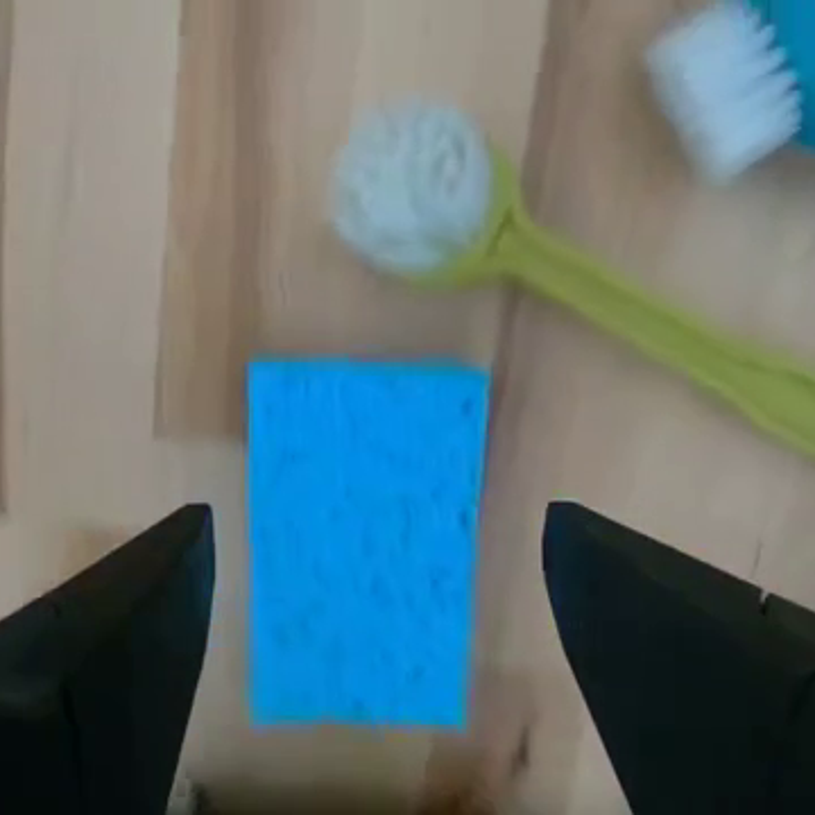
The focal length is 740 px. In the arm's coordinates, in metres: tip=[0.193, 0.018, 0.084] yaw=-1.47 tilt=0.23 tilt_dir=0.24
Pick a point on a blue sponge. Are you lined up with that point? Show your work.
Blue sponge: at (365, 429)
Going straight down, the gripper lands at: (368, 448)
Gap right in the image ≈ 0.000 m
Gap up in the image ≈ 0.005 m
Image right, in the arm's axes = (cos(yaw), sin(yaw)) = (cos(-1.47), sin(-1.47)) = (0.101, -0.995)
Image up, in the arm's axes = (-sin(yaw), cos(yaw)) = (0.995, 0.101)
Move = gap right × image right + gap up × image up = 0.000 × (0.101, -0.995) + 0.005 × (0.995, 0.101) = (0.005, 0.001) m
Target = tip + move = (0.193, 0.018) + (0.005, 0.001) = (0.198, 0.019) m
Length of the move = √(0.005² + 0.001²) = 0.005 m
Lined up (within 0.02 m)? 0.005 < 0.02, so yes
